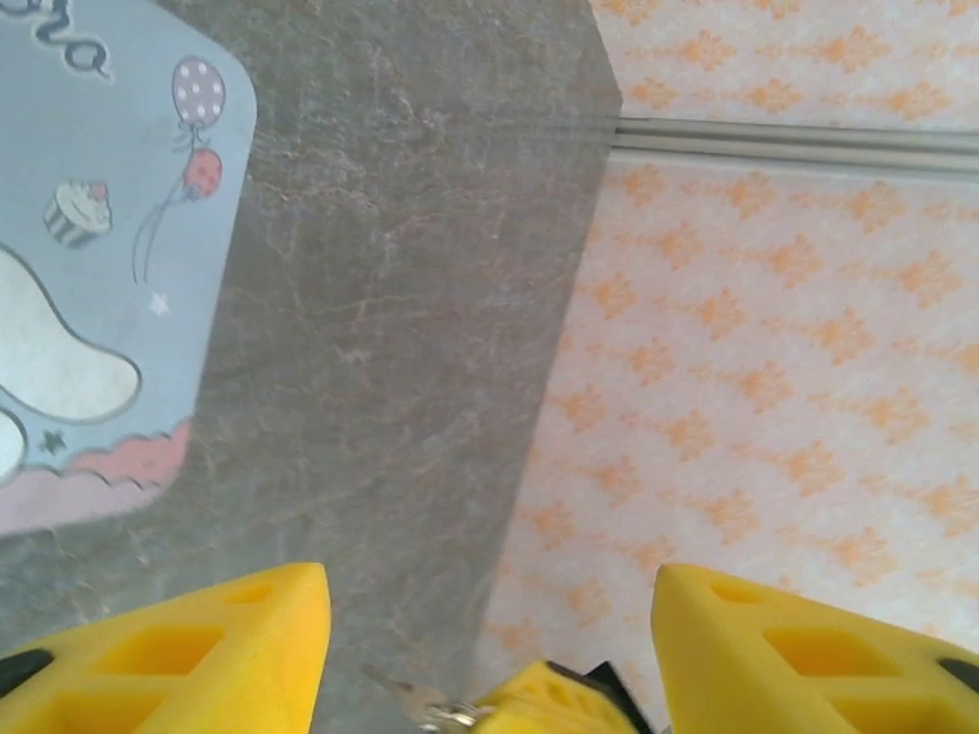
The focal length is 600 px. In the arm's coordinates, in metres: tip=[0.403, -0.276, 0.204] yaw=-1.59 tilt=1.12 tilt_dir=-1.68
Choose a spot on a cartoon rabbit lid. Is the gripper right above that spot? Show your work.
Cartoon rabbit lid: pixel (127, 130)
Where the gripper would land: (49, 414)
Error right in the picture ~ 0.039 m
Error up in the picture ~ 0.057 m
Picture right, in the arm's axes = (cos(yaw), sin(yaw)) = (cos(-1.59), sin(-1.59)) = (-0.019, -1.000)
Picture up, in the arm's axes = (-sin(yaw), cos(yaw)) = (1.000, -0.019)
Move = error right * picture right + error up * picture up = 0.039 * (-0.019, -1.000) + 0.057 * (1.000, -0.019) = (0.056, -0.040) m
Target = tip + move = (0.403, -0.276) + (0.056, -0.040) = (0.459, -0.316) m
Length of the move = sqrt(0.056**2 + (-0.040)**2) = 0.069 m
Lined up (within 0.02 m)? 0.069 >= 0.02, so no
